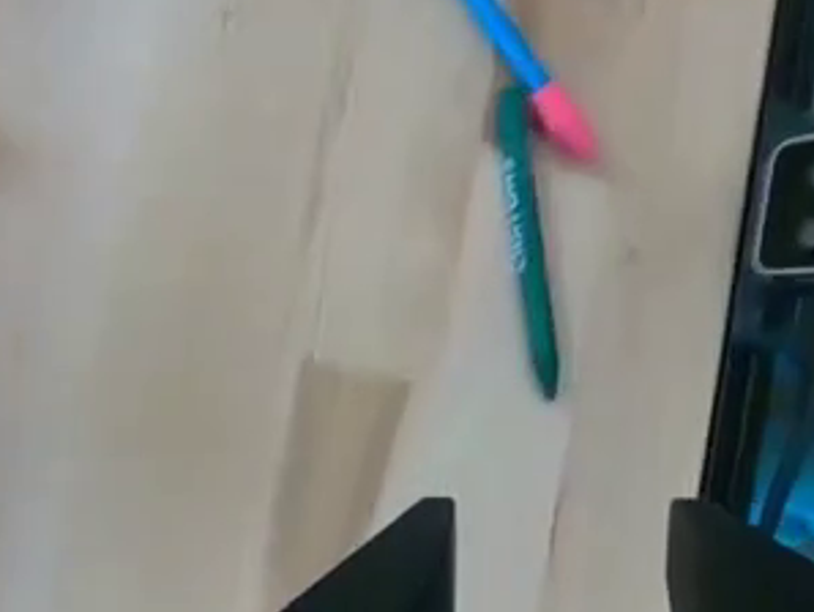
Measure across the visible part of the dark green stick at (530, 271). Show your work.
Actual size ≈ 8.8 cm
Opposite edges: (509, 89), (545, 398)
Apparent size = sqrt((545 - 509)^2 + (398 - 89)^2) = 311 px
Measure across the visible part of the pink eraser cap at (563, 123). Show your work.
Actual size ≈ 2.6 cm
Opposite edges: (537, 90), (594, 160)
Apparent size = sqrt((594 - 537)^2 + (160 - 90)^2) = 90 px
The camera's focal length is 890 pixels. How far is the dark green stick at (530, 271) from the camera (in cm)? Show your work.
Distance = focal length * actual size / apparent size = 890 * 8.8 / 311 = 25.2 cm
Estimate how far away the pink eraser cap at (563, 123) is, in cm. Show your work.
Distance = focal length * actual size / apparent size = 890 * 2.6 / 90 = 25.7 cm
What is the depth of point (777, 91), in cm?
29.1
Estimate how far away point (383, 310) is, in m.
0.24
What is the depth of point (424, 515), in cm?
9.9
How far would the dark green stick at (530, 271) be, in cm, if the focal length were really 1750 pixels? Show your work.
Distance = focal length * actual size / apparent size = 1750 * 8.8 / 311 = 49.5 cm
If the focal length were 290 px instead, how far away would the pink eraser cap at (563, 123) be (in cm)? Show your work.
Distance = focal length * actual size / apparent size = 290 * 2.6 / 90 = 8.4 cm
